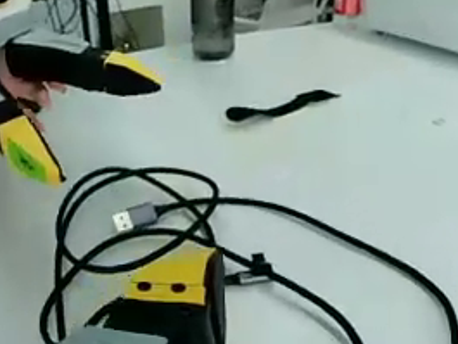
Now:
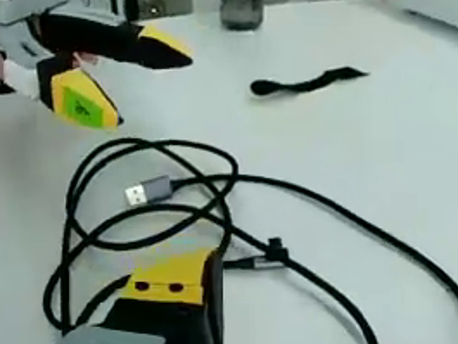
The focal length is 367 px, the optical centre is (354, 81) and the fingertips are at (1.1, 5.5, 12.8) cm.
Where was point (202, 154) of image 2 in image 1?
[183, 180]
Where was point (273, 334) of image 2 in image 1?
out of view
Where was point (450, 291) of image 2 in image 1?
[435, 298]
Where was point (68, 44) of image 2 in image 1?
[35, 74]
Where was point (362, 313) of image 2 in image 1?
[349, 322]
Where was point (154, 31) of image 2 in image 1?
[123, 59]
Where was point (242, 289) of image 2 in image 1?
[232, 302]
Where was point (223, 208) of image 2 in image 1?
[207, 229]
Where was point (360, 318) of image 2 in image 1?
[348, 327]
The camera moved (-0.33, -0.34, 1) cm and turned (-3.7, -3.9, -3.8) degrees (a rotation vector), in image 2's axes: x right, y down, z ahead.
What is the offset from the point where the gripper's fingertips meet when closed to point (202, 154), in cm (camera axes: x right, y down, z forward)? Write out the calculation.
In image 1: (183, 180)
Lens distortion: too large to triangulate
Depth ~ 25.6 cm
Right of the camera ~ -11.4 cm
Down from the camera ~ 5.5 cm
Offset = (right, down, depth) - fingertips = (-11.4, 5.5, 25.6) - (1.1, 5.5, 12.8) = (-12.5, 0.0, 12.8) cm
Between the fingers? no
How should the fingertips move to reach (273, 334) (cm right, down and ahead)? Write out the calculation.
In image 1: out of view, so can't triangulate
Depth ~ 13.6 cm
Right of the camera ~ -3.7 cm
Down from the camera ~ 11.6 cm
Offset = (right, down, depth) - fingertips = (-3.7, 11.6, 13.6) - (1.1, 5.5, 12.8) = (-4.8, 6.1, 0.8) cm
Between the fingers? no
